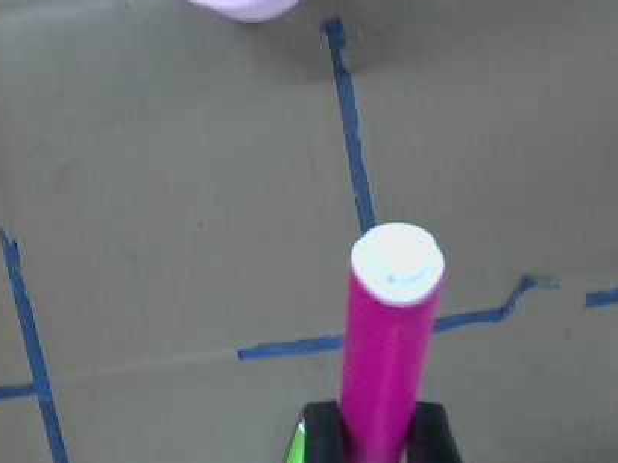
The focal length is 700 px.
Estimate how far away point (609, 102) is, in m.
0.449
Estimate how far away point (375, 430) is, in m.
0.141
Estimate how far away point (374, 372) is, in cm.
12.7
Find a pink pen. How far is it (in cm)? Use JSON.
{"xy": [398, 261], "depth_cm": 11.3}
